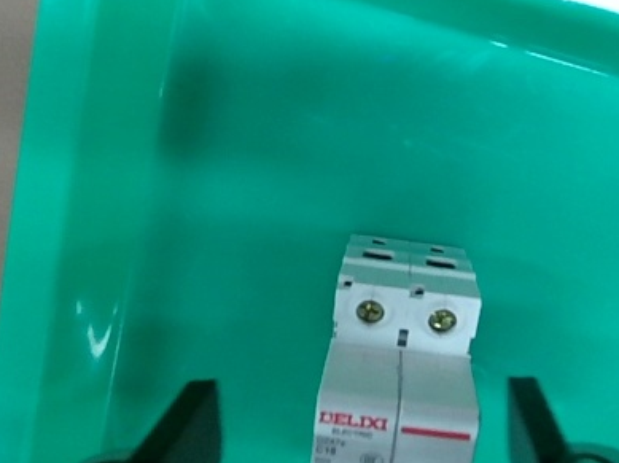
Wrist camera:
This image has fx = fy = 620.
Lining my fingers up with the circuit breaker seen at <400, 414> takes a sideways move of 1 cm right.
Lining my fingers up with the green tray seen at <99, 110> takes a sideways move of 7 cm left.
